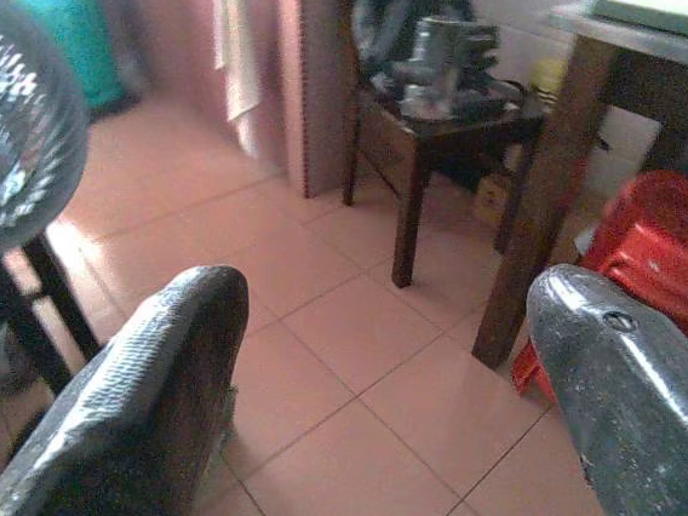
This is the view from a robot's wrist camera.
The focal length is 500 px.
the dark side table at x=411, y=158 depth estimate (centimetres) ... 102.3
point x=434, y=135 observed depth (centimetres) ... 100.7
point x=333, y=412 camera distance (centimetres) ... 93.8
